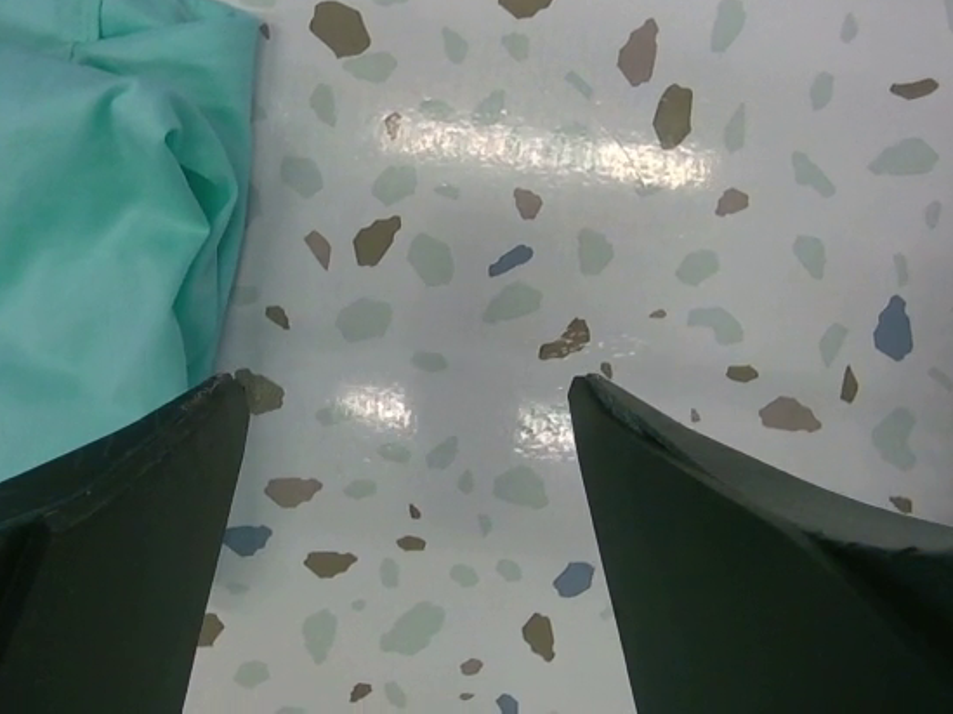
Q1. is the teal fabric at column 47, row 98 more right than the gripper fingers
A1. no

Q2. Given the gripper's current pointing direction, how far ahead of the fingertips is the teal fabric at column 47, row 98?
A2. roughly 0.085 m

